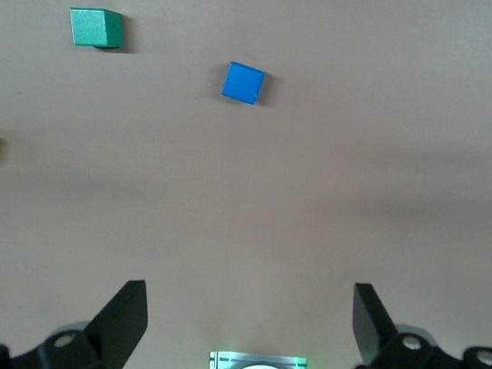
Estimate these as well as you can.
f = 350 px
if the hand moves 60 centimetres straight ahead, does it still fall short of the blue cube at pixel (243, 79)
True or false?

false

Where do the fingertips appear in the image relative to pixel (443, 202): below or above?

below

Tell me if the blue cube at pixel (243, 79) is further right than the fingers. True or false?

false

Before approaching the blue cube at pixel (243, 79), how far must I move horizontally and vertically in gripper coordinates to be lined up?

left by 3.5 centimetres, then up by 13.8 centimetres

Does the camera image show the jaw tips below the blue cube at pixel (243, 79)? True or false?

true

